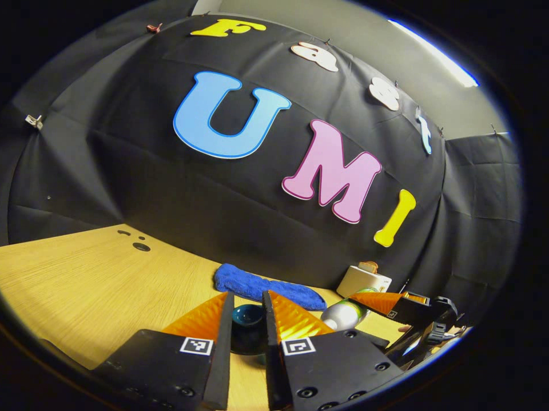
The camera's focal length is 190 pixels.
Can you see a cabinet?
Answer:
no
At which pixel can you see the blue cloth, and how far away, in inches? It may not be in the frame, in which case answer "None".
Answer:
(263, 285), 19.3 inches
